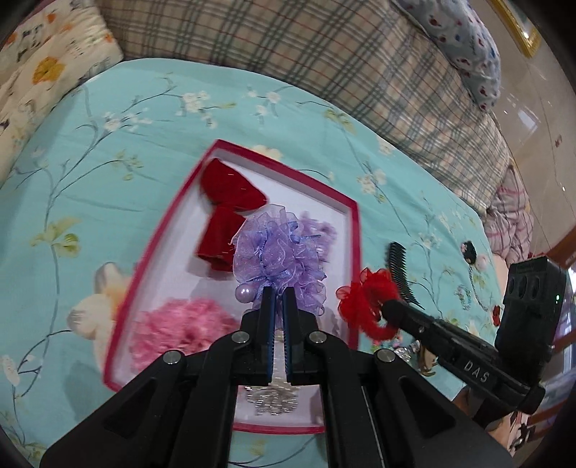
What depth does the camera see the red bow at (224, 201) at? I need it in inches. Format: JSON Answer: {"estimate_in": 8.9}
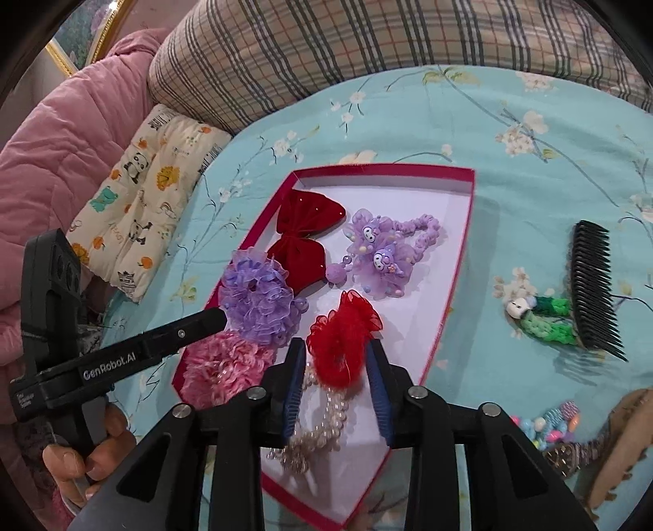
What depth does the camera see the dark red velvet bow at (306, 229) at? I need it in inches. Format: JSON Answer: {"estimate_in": 9.6}
